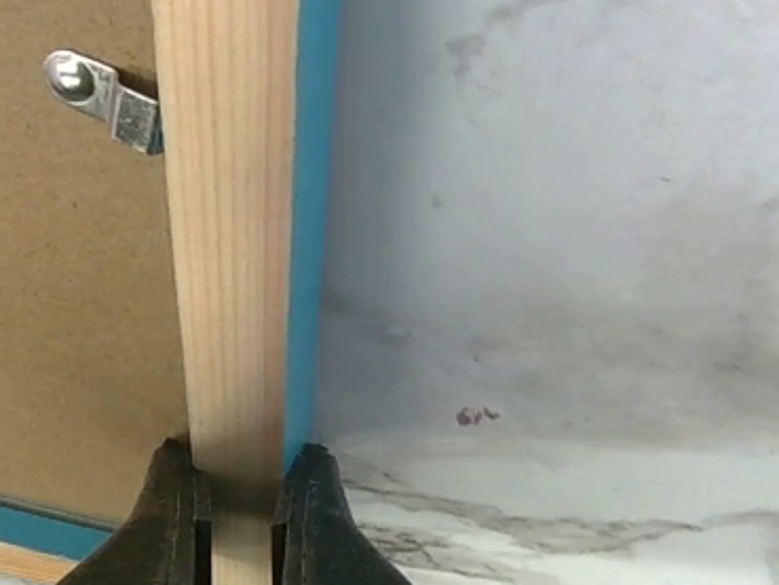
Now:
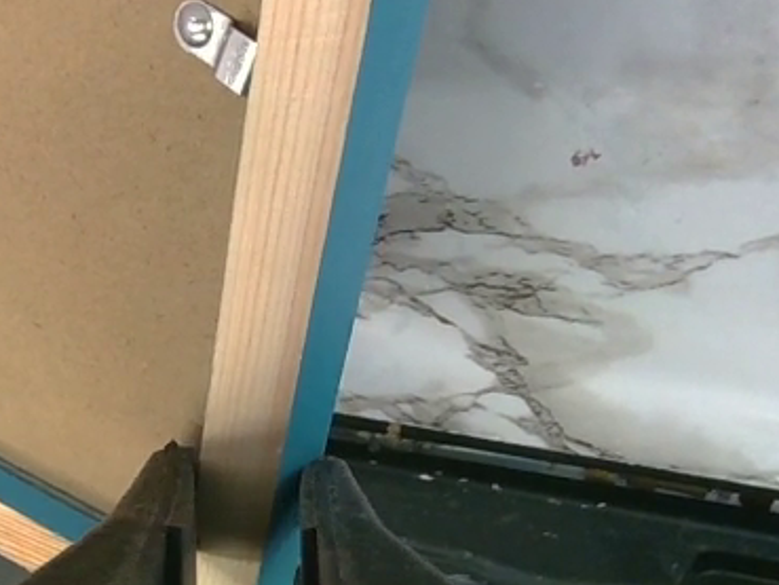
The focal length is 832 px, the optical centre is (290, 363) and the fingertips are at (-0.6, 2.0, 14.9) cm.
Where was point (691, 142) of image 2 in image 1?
[634, 407]
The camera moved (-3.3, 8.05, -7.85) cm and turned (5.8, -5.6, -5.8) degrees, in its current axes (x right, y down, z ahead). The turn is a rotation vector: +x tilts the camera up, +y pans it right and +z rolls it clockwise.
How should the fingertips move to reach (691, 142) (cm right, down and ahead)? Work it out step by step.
Match in image 1: (634, 407)
Lens distortion: small
With the camera's turn undone = (634, 407) rotated by (-5.8, 5.6, 5.8) degrees = (728, 537)
Parallax in y = 537 - 142 = 395 px
Pixels from centre = 537 - 363 = 174 px
Depth = (focal length · move down - pixels from centre · move ahead) / parallax = (832 · 8.05 - 174 · (-7.85)) / 395 = (6697.6 - (-1365.9)) / 395 = 8063.5 / 395 = 20.4 cm
Right of the camera = (x - centre x) · depth / focal length = (691 - 290) · 20.4 / 832 = 9.8 cm
Down from the camera = (y - centre y) · depth / focal length = (142 - 363) · 20.4 / 832 = -5.4 cm
From the fingertips = (right, down, depth) - fingertips = (9.8, -5.4, 20.4) - (-0.6, 2.0, 14.9) = (10.4, -7.4, 5.5) cm
Would the fingertips close on that exact spot? no
